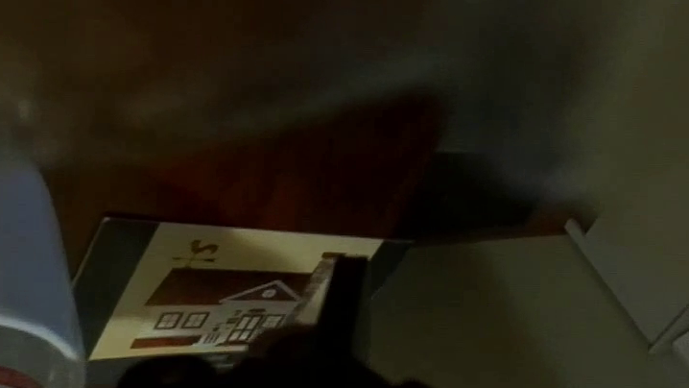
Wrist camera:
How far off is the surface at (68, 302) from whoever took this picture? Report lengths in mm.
About 223 millimetres
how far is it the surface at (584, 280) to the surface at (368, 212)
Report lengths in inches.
About 86.0 inches
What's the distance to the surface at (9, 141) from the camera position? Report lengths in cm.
About 27.3 centimetres
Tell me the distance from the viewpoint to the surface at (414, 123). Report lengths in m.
About 0.345 metres
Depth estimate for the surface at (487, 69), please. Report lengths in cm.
About 33.9 centimetres
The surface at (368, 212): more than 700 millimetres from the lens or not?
Nope
